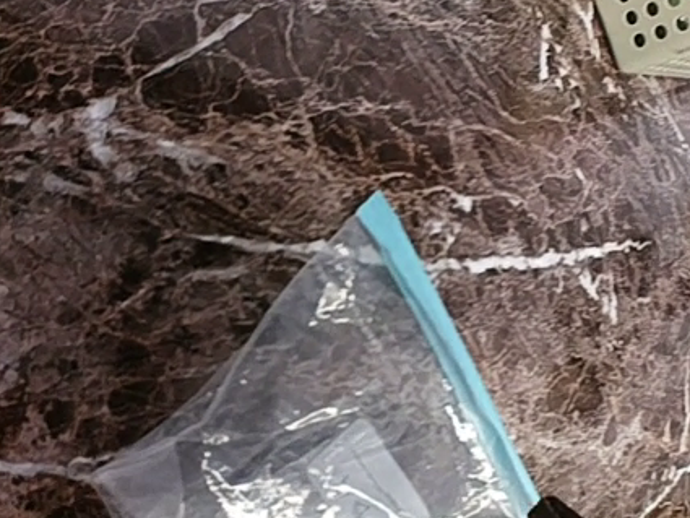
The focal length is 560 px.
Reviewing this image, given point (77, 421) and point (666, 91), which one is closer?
point (77, 421)

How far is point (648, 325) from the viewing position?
0.990ft

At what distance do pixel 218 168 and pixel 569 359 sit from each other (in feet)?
0.604

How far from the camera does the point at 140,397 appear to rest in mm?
138

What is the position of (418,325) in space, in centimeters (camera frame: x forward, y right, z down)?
(19.2, 2.5, 2.3)

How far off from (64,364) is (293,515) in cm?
8.3

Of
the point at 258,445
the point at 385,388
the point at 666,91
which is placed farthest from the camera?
the point at 666,91

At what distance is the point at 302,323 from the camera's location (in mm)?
168

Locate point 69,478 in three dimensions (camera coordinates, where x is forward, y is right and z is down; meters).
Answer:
(0.124, -0.070, 0.058)

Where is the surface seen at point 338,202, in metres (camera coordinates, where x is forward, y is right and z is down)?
(0.180, -0.002, -0.018)

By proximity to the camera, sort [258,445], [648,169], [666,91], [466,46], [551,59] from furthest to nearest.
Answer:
[666,91] > [648,169] > [551,59] > [466,46] > [258,445]

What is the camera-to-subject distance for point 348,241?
17.9 cm

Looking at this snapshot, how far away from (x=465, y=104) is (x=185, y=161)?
0.123 metres

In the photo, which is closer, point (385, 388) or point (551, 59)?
point (385, 388)

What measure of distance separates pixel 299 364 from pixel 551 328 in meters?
0.130

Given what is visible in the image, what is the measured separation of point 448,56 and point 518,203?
0.229ft

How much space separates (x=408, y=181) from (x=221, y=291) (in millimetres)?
81

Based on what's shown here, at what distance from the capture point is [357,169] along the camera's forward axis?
186 millimetres

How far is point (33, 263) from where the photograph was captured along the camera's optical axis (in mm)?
126

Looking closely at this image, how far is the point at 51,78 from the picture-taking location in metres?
0.131

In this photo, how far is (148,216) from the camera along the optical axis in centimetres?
14.4

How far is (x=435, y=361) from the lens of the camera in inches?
7.68

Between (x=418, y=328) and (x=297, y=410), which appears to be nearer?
(x=297, y=410)
